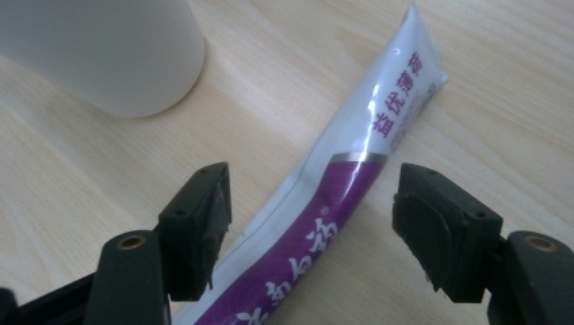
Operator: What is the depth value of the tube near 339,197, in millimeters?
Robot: 118
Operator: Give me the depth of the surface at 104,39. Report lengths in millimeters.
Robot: 95
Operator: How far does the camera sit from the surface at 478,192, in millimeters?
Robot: 134
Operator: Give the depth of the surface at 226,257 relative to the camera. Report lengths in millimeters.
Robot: 133
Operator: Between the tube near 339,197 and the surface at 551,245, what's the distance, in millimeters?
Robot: 66
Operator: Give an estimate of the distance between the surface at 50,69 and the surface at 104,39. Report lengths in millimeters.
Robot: 24
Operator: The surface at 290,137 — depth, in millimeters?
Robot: 148
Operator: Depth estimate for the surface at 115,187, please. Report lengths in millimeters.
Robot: 150
